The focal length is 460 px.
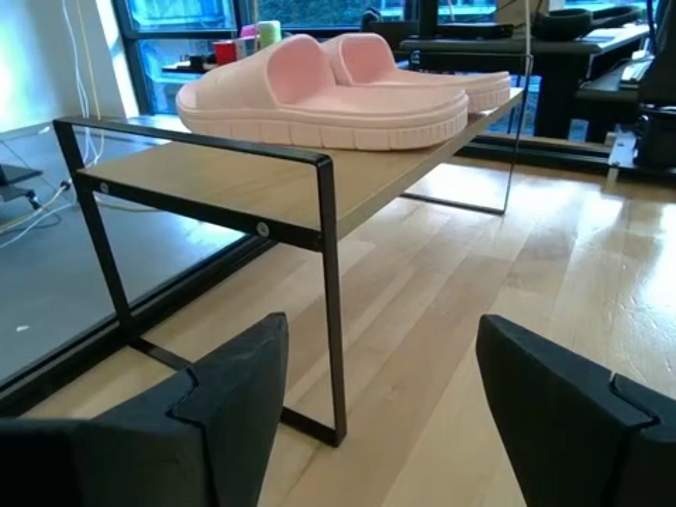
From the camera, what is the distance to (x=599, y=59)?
0.891 meters

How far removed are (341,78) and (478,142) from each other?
45.9 cm

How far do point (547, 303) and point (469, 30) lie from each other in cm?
85.2

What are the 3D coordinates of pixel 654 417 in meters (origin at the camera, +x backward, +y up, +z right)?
(-0.060, -0.022, 0.043)

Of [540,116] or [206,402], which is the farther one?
[540,116]

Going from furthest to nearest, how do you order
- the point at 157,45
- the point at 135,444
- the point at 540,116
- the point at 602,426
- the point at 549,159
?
the point at 157,45
the point at 540,116
the point at 549,159
the point at 602,426
the point at 135,444

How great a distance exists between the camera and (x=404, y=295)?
40.8 cm

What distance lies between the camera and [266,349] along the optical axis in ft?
0.277

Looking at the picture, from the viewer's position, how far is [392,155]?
11.45 inches

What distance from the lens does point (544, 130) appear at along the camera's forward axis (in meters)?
0.945

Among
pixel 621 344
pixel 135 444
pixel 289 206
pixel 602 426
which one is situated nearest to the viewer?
pixel 135 444

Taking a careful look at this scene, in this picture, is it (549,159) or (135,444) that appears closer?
(135,444)

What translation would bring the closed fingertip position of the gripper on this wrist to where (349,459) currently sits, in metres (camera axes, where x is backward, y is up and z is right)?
(-0.154, -0.100, -0.005)

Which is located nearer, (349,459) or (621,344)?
(349,459)

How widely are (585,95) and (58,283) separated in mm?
2171

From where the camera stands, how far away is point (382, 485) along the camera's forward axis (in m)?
0.248

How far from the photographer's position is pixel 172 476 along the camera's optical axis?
0.158ft

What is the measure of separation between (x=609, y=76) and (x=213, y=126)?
900 millimetres

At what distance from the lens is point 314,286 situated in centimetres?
42.6

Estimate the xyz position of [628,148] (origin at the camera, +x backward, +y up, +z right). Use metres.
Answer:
(-0.672, 0.157, 0.436)

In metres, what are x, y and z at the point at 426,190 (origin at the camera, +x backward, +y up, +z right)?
(-0.620, 0.085, 0.120)

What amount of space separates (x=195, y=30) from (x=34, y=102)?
4.983 ft

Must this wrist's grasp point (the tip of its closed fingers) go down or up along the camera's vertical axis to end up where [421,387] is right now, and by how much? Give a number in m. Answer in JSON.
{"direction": "down", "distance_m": 0.072}

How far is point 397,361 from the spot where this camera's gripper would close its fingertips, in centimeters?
23.3

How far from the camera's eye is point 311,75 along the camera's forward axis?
1.162ft

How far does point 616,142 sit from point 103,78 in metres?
4.592

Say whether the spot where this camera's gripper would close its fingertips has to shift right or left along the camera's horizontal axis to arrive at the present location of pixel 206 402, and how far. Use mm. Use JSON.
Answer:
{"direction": "left", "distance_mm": 30}
